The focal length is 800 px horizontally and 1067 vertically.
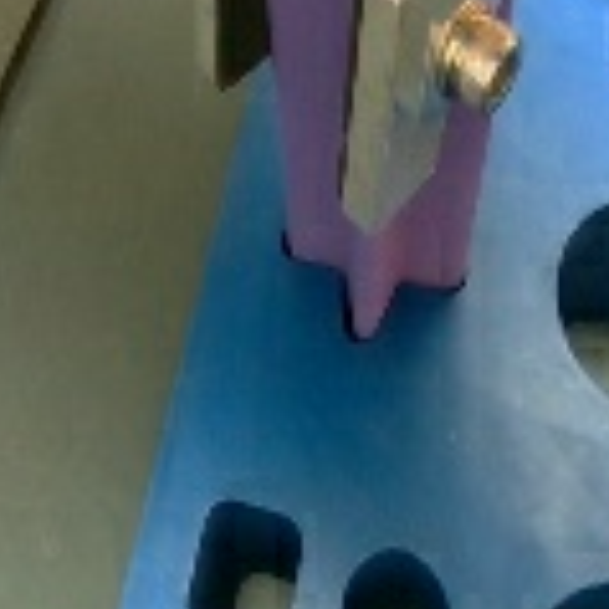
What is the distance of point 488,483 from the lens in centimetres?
17.1

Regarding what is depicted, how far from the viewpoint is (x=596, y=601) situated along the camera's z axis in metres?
0.17

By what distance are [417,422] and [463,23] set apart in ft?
0.28

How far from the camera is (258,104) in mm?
214

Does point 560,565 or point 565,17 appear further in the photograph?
point 565,17

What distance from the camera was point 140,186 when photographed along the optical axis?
0.28 metres

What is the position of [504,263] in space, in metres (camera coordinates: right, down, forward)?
(0.046, -0.007, 0.189)

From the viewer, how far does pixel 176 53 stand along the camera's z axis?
296 millimetres

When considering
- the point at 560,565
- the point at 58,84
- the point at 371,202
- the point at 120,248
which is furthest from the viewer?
the point at 58,84

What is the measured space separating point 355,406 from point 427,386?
0.02m

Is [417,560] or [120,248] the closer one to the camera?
[417,560]

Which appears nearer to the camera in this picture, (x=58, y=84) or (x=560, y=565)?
(x=560, y=565)

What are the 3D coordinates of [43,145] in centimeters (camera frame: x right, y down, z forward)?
(-9.5, -4.3, 28.6)

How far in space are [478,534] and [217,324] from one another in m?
0.07

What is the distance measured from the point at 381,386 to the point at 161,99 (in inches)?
5.67

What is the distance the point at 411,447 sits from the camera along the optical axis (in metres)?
0.18

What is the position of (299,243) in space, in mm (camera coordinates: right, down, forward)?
(-1, -11, 184)

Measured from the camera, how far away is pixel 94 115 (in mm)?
288

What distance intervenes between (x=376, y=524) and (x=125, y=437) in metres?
0.10

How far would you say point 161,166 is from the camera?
0.28 meters

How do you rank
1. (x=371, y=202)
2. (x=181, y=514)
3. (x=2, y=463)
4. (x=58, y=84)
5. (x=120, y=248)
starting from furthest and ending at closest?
(x=58, y=84)
(x=120, y=248)
(x=2, y=463)
(x=181, y=514)
(x=371, y=202)

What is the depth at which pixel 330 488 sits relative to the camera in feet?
0.59

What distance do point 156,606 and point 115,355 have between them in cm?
8.6
